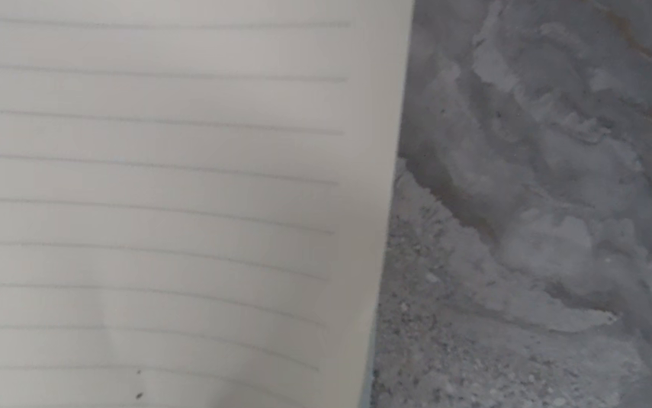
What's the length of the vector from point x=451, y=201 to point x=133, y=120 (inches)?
3 in
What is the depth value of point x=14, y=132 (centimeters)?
10 cm
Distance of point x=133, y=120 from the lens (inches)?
4 in
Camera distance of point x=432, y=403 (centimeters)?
13 cm
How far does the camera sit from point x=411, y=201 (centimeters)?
12 cm
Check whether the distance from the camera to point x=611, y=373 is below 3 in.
nope
